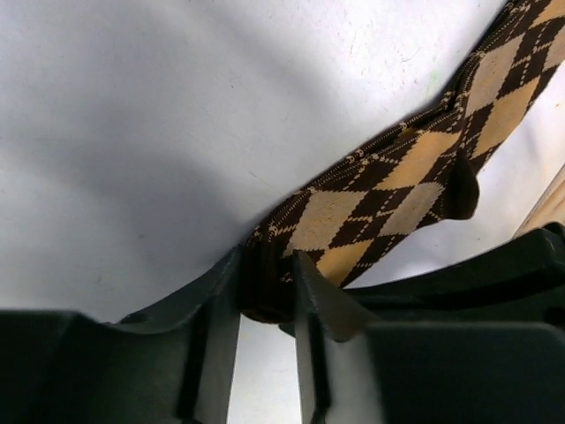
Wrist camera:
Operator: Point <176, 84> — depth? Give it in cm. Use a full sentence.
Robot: The distance from the camera to point <176, 84> is 10.8 centimetres.
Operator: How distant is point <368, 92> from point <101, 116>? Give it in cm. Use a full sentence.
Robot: Taking depth into account, point <101, 116> and point <368, 92> are 10.9 centimetres apart.
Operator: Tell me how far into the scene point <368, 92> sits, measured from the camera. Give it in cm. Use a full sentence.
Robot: Point <368, 92> lies at roughly 15.4 centimetres from the camera.
